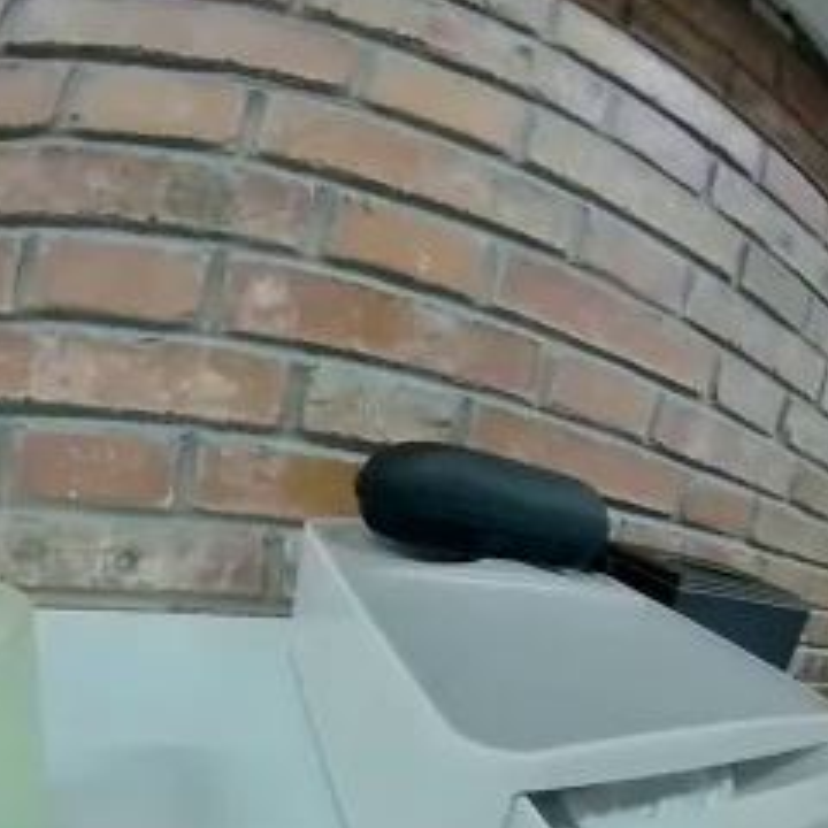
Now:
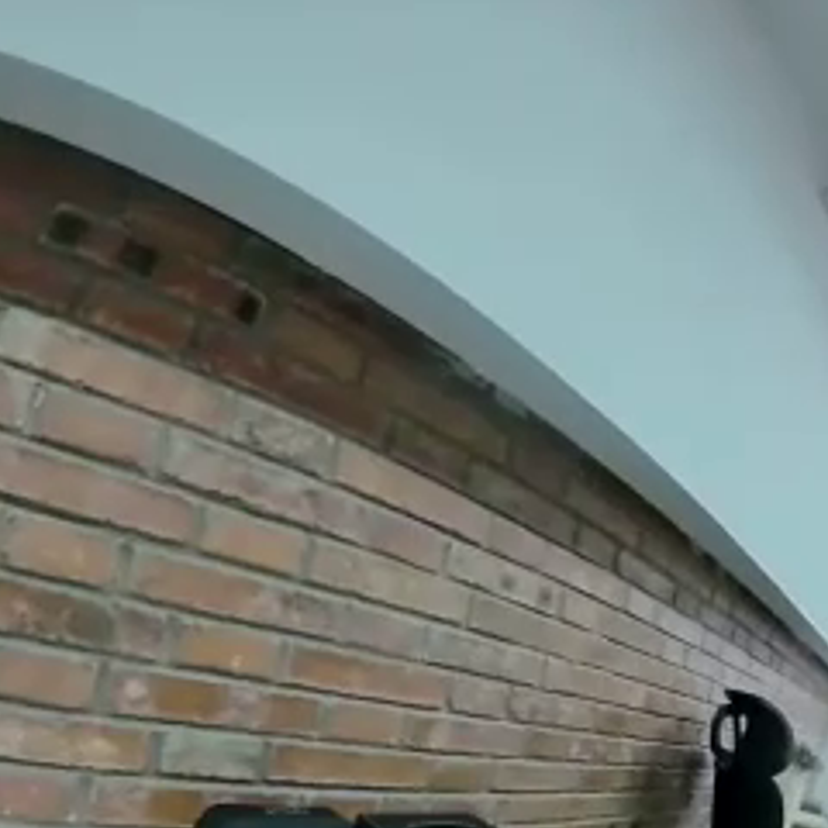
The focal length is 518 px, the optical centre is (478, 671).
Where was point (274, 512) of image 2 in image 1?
[475, 66]
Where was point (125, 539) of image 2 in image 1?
[255, 85]
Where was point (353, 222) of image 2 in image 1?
out of view
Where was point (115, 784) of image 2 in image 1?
[235, 446]
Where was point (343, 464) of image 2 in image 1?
[568, 26]
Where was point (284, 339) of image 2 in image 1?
out of view
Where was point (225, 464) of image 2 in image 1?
[402, 2]
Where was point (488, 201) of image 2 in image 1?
out of view
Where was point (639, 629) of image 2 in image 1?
out of view
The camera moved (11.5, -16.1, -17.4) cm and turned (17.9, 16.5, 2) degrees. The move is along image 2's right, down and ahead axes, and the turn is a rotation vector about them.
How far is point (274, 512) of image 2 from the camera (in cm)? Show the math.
Match in image 1: (475, 66)
Lens distortion: too large to triangulate
Estimated depth ≈ 51.3 cm
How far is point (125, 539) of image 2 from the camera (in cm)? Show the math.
Match in image 1: (255, 85)
Lens distortion: too large to triangulate
Estimated depth ≈ 42.5 cm
